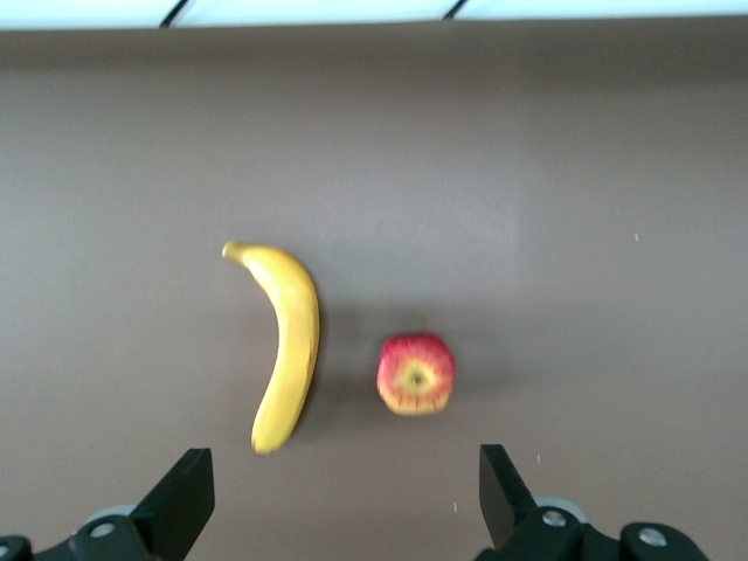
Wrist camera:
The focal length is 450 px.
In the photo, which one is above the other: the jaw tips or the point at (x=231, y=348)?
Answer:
the point at (x=231, y=348)
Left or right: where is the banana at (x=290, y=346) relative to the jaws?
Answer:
left
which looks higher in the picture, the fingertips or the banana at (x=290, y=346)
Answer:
the banana at (x=290, y=346)
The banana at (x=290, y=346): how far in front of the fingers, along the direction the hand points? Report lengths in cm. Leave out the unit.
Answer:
21.8
